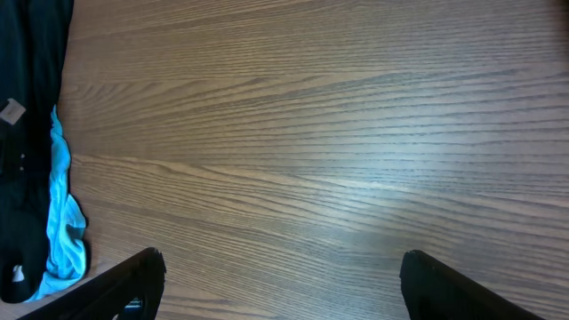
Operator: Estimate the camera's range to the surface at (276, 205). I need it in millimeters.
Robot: That's 347 millimeters.
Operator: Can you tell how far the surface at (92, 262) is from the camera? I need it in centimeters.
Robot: Maybe 46 centimeters.
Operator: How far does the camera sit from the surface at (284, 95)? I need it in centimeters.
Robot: It's 36 centimeters away.
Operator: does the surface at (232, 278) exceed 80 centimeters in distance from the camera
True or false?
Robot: false
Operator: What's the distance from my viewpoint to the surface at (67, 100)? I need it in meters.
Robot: Roughly 0.52 meters.
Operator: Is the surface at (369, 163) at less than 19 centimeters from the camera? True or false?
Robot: false
